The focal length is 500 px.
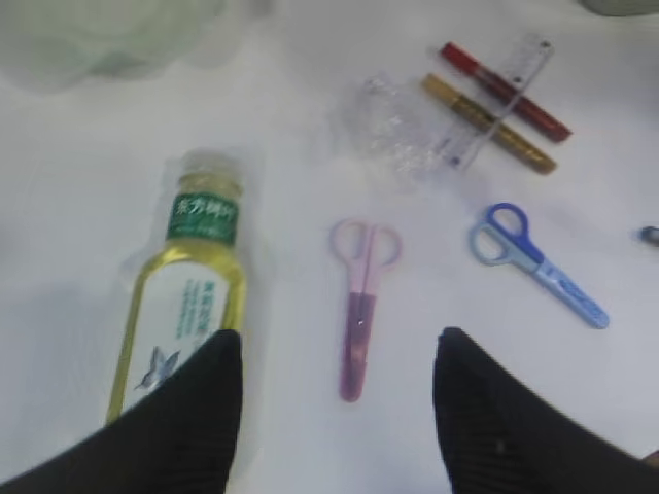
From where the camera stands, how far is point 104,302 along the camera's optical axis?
1.038 feet

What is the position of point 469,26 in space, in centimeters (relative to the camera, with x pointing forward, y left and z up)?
(44.9, -12.2, 18.0)

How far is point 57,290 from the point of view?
31.3cm

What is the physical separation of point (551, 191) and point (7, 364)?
15.70 inches

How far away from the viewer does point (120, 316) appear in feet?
1.036

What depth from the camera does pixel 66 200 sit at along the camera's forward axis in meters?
0.331

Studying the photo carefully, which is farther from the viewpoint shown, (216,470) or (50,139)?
(50,139)

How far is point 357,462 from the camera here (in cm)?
31.7

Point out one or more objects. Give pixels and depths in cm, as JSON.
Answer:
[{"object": "pink scissors", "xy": [360, 297], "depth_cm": 34.7}, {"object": "bottle", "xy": [191, 287], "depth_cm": 26.9}]

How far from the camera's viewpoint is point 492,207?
39.0cm

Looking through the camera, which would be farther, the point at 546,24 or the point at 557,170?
the point at 546,24

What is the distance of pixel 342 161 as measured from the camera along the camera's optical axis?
38.1 cm

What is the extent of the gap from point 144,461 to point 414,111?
0.374 meters

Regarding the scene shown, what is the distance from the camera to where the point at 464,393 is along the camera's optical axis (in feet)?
0.318

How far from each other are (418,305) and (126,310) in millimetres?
194

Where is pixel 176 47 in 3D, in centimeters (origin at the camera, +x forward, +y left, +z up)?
(38.2, 11.5, 13.7)

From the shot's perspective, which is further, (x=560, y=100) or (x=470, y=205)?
(x=560, y=100)

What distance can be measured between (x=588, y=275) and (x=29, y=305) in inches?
15.39
